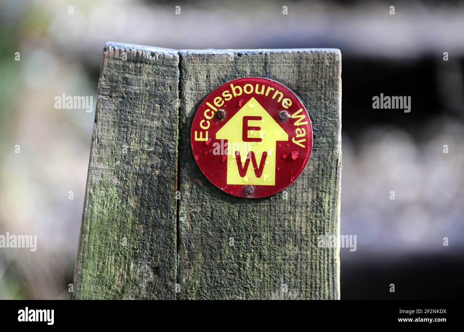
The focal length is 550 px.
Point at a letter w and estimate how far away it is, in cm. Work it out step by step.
Location: (247, 162)
Endpoints: (236, 164), (263, 163)
Span in the image = √((263 − 236)² + (164 − 163)²) = 27 px
True span ≈ 1.7 cm
Distance from the camera = focal length × true span ÷ span in the image = 550 × 1.7 ÷ 27 = 34.6 cm
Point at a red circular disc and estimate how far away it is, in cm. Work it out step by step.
Location: (251, 137)
Endpoints: (196, 111), (307, 162)
Span in the image = √((307 − 196)² + (162 − 111)²) = 122 px
True span ≈ 7.5 cm
Distance from the camera = focal length × true span ÷ span in the image = 550 × 7.5 ÷ 122 = 33.8 cm
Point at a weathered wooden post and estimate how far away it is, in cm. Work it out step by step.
Location: (199, 211)
Endpoints: (90, 171), (338, 200)
Span in the image = √((338 − 90)² + (200 − 171)²) = 250 px
True span ≈ 15.6 cm
Distance from the camera = focal length × true span ÷ span in the image = 550 × 15.6 ÷ 250 = 34.3 cm
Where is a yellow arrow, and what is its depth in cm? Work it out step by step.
Location: (252, 145)
Endpoints: (252, 97), (252, 184)
Span in the image = 184 − 97 = 87 px
True span ≈ 5.4 cm
Distance from the camera = focal length × true span ÷ span in the image = 550 × 5.4 ÷ 87 = 34.1 cm
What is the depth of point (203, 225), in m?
0.34
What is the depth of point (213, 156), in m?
0.34
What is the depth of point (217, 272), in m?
0.34
